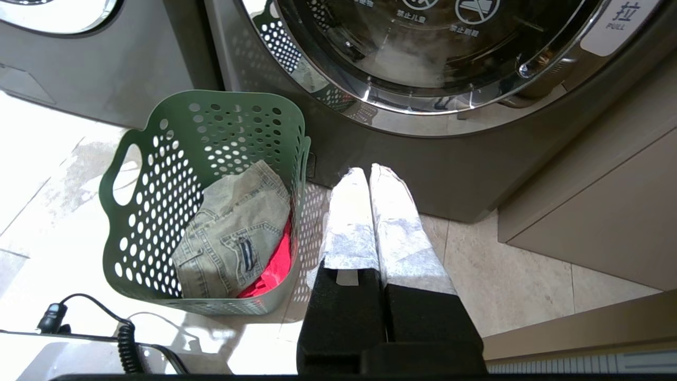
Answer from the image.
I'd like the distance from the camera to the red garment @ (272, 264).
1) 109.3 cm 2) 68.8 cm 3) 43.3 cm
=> 2
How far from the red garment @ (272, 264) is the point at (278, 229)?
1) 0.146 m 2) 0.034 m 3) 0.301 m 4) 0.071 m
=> 4
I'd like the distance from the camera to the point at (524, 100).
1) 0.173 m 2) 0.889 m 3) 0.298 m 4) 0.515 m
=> 4
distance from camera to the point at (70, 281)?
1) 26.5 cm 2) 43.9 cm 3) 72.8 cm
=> 3
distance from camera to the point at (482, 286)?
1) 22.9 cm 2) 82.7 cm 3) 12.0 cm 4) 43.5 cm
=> 2
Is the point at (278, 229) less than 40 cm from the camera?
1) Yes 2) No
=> 2
